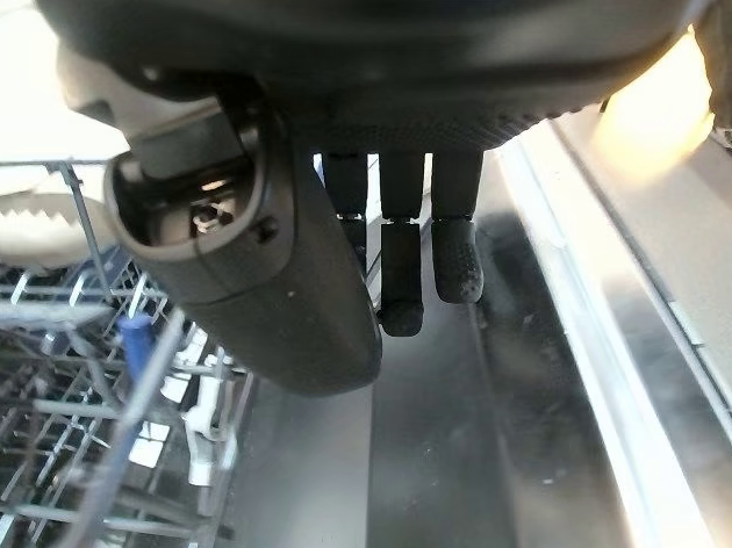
Say the depth of the surface at (x=298, y=177). No need to be exact.
Answer: About 5 cm
How far back from the lens is the surface at (x=413, y=171)? No need to be exact.
Answer: About 12 cm
Let me know whether the surface at (x=447, y=135) is farther from the camera than 9 cm. Yes or no?
Answer: No
Can you tell me which is farther away, the surface at (x=341, y=220) or the surface at (x=402, y=73)?
Answer: The surface at (x=341, y=220)
i need the depth for the surface at (x=310, y=362)
No need to be exact.
Answer: About 8 cm
Say how far the surface at (x=341, y=220) is from the surface at (x=298, y=177). No need to be exact.
Answer: About 8 cm
Could you work out the distance between the surface at (x=402, y=73) and the surface at (x=471, y=158)? No need to be exact.
Answer: About 8 cm
